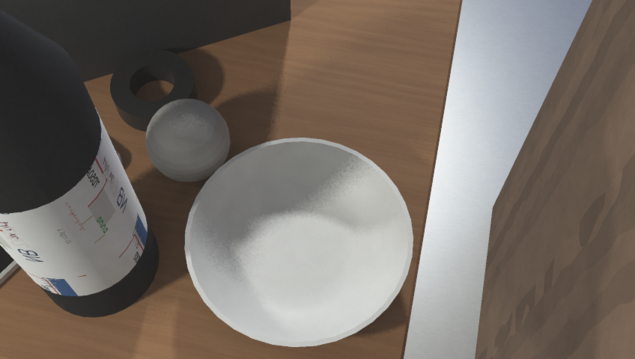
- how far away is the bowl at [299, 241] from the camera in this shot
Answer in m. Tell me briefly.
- In camera coordinates, the bowl at [299, 241] has a depth of 0.484 m.
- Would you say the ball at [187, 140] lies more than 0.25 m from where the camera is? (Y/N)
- Y
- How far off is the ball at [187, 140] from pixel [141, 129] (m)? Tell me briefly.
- The Euclidean distance from pixel [141, 129] to the ball at [187, 140] measures 0.077 m.
